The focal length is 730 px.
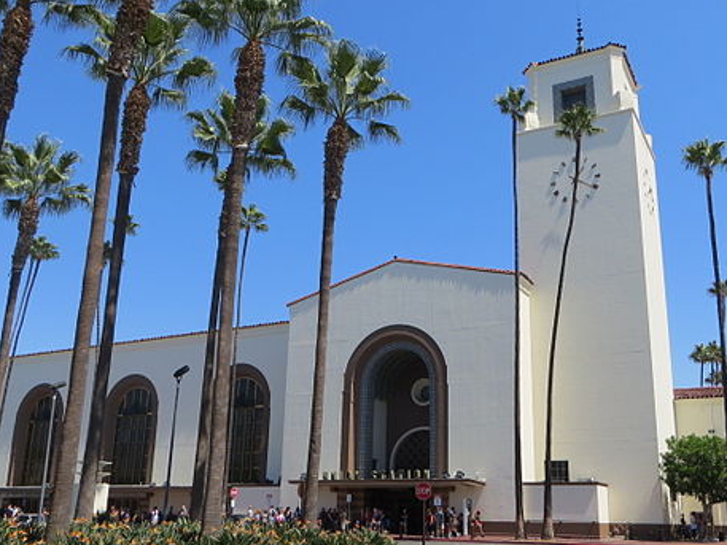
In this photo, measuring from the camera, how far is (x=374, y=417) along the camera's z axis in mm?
40654

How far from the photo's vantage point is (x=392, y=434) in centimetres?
4168

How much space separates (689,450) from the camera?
110ft

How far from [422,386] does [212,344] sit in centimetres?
1855

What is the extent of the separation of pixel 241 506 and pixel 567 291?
22397mm

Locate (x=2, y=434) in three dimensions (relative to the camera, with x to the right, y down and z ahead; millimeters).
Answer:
(-26184, 11828, 53711)

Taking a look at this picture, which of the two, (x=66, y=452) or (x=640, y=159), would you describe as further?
(x=640, y=159)

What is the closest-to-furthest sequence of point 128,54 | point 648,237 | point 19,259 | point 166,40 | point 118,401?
point 128,54, point 166,40, point 19,259, point 648,237, point 118,401

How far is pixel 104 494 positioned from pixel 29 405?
97.4 feet

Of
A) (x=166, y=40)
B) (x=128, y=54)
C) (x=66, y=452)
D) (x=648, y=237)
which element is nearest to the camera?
(x=66, y=452)

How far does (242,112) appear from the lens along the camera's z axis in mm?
20265

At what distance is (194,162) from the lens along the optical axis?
95.9 ft

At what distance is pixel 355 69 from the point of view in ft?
79.1

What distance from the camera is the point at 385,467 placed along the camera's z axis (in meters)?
41.6

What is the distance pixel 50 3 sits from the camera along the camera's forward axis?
20.0 m

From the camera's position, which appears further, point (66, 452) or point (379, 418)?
point (379, 418)

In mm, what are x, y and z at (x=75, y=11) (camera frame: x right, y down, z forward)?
(-7834, -7100, 20562)

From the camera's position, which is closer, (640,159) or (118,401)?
(640,159)

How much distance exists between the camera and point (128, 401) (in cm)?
4978

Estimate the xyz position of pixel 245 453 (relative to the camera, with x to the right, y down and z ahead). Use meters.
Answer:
(-7.16, 11.08, 44.35)

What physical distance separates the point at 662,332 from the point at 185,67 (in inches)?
1162

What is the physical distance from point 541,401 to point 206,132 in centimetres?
2182

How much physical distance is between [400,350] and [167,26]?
23.6 m
